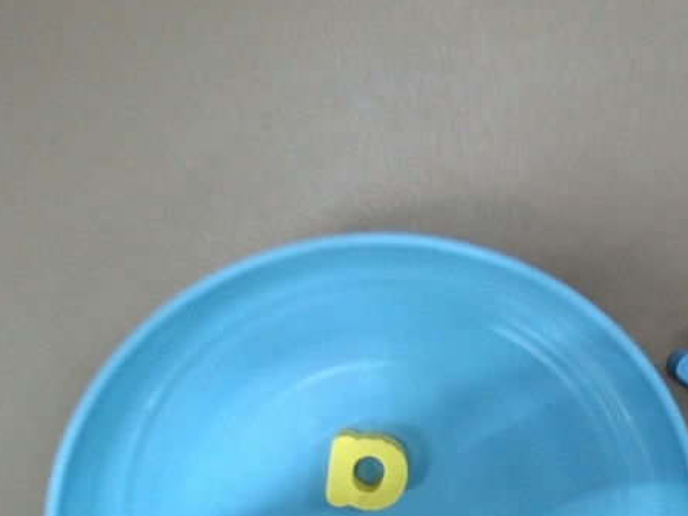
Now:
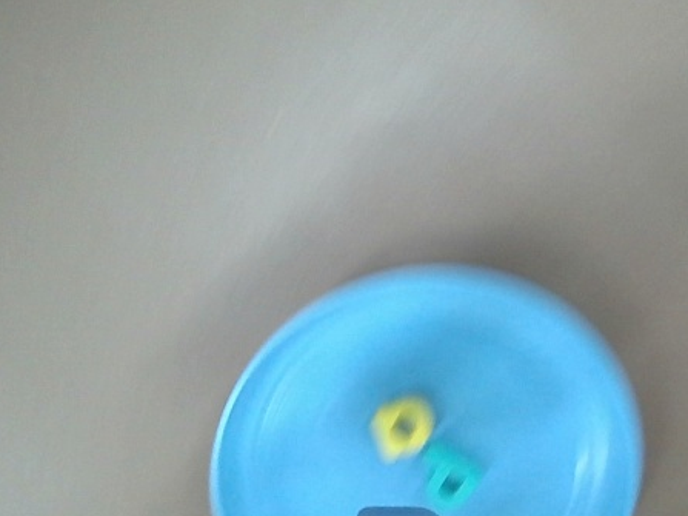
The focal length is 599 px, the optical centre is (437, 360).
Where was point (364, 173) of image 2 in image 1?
[420, 89]
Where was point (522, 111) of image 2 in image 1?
[665, 71]
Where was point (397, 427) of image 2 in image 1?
[361, 466]
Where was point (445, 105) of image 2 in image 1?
[562, 29]
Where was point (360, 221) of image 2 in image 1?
[396, 155]
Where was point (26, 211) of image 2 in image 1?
out of view
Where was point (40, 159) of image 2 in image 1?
out of view
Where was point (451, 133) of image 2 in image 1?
[559, 71]
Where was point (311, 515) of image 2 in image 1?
out of view
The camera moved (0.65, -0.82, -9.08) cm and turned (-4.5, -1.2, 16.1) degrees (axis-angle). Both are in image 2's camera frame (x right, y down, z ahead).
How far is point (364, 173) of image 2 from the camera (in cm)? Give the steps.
Same point in image 1: (420, 89)
Lens distortion: small
Without the rotation = (420, 89) rotated by (4.5, 1.2, -16.1) degrees = (348, 46)
Parallax in y = 46 - 173 = -127 px
Pixels from centre = 46 - 360 = -314 px
Depth = (focal length * move down - pixels from centre * move ahead) / parallax = (599 * (-0.82) - (-314) * (-9.08)) / (-127) = (-491.18 - 2851.12) / (-127) = -3342.3 / (-127) = 26.3 cm
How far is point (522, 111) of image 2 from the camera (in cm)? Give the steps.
Same point in image 1: (665, 71)
Lens distortion: small
Without the rotation = (665, 71) rotated by (4.5, 1.2, -16.1) degrees = (589, -49)
Parallax in y = -49 - 111 = -160 px
Pixels from centre = -49 - 360 = -409 px
Depth = (focal length * move down - pixels from centre * move ahead) / parallax = (599 * (-0.82) - (-409) * (-9.08)) / (-160) = (-491.18 - 3713.72) / (-160) = -4204.9 / (-160) = 26.3 cm
